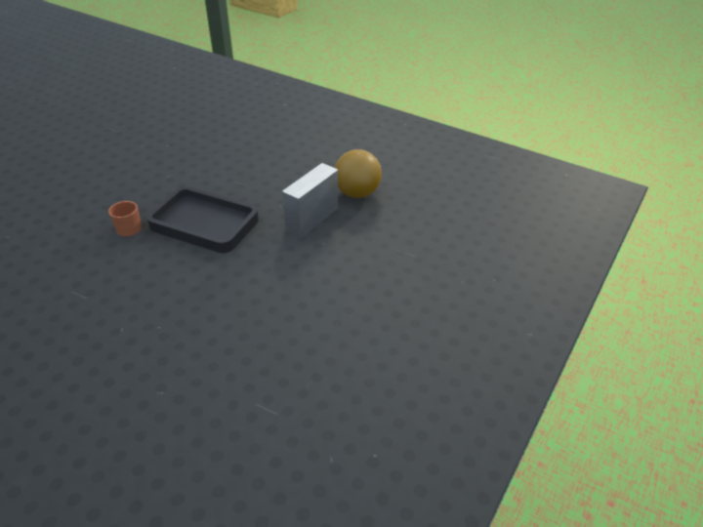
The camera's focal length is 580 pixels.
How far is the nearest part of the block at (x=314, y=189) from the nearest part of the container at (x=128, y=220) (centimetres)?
roughly 18.8 centimetres
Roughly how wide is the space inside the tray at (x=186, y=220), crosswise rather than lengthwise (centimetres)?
roughly 7.3 centimetres
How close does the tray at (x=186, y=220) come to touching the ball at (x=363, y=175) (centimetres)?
roughly 11.5 centimetres
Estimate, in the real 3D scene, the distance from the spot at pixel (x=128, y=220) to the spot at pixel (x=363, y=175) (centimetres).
roughly 30.9 centimetres
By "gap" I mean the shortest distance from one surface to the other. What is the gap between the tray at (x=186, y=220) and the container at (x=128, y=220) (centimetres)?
roughly 1.0 centimetres
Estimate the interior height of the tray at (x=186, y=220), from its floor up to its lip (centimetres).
roughly 1.1 centimetres
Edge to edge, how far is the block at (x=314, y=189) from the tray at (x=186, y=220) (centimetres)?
roughly 4.2 centimetres
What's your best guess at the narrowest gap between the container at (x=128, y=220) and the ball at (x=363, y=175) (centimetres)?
roughly 26.3 centimetres
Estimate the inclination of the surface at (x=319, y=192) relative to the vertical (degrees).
roughly 0 degrees
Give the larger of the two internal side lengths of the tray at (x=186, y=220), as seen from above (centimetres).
roughly 11.4 centimetres
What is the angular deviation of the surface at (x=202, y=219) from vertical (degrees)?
roughly 90 degrees
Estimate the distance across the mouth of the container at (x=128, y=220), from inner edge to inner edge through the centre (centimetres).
roughly 3.2 centimetres
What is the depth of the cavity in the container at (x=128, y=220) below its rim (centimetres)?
roughly 2.6 centimetres
